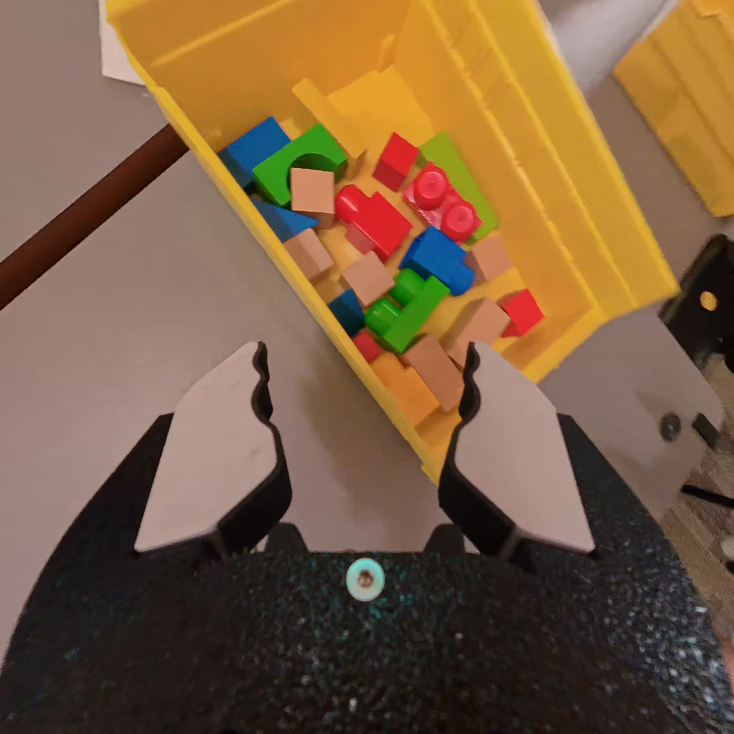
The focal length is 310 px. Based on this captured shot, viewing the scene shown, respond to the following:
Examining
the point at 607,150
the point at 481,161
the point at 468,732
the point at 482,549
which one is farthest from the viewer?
the point at 481,161

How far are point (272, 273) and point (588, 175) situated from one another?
0.761 feet

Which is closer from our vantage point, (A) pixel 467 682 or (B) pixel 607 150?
(A) pixel 467 682

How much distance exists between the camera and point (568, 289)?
26.8cm

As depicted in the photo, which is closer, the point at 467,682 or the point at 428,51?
the point at 467,682

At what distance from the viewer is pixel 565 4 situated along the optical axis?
1.277ft

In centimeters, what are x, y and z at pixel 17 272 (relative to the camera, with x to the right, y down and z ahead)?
(-23.5, -6.3, 20.9)

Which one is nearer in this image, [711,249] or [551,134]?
[551,134]

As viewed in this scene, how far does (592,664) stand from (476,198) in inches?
11.74

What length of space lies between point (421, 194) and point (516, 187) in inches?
3.22

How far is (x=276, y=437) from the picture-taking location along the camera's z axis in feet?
0.26

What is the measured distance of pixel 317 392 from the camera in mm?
257

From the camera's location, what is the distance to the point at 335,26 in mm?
200

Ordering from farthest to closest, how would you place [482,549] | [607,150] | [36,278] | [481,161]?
[481,161], [36,278], [607,150], [482,549]

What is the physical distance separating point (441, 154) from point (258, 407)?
10.57 inches

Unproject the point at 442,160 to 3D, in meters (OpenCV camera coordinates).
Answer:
(0.062, -0.171, 0.258)

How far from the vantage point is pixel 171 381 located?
0.753 ft

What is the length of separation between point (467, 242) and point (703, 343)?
0.44m

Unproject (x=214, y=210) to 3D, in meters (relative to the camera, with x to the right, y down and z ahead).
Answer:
(-0.115, -0.117, 0.234)

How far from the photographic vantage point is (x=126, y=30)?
0.14 m

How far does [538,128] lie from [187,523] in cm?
28.7

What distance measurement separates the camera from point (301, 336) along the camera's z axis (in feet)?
0.83

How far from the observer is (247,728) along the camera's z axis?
0.04 m
